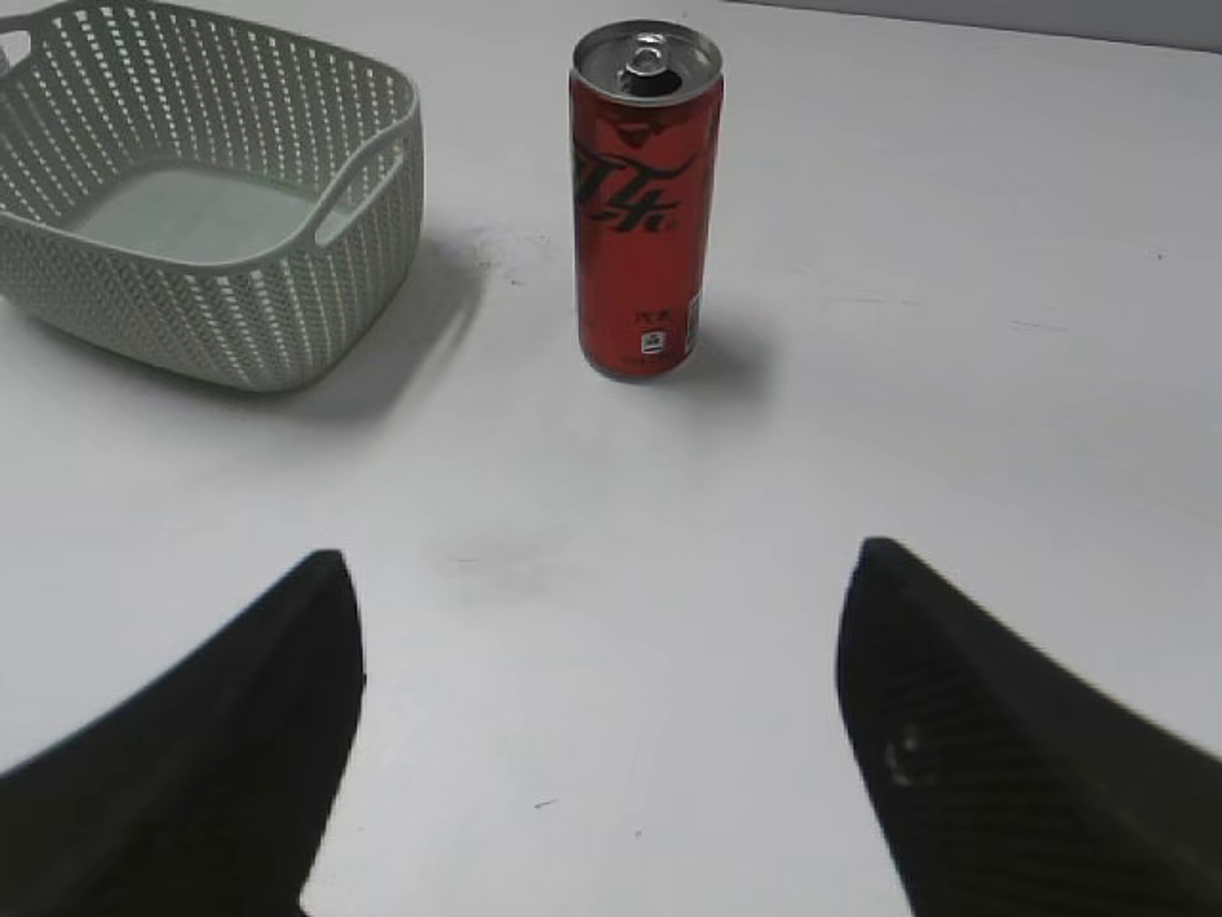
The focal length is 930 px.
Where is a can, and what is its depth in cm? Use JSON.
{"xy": [646, 86], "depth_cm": 32.2}
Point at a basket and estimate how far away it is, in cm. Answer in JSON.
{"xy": [214, 172], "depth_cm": 49.9}
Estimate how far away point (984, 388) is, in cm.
41.7
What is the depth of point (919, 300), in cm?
45.1
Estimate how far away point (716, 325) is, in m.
0.441
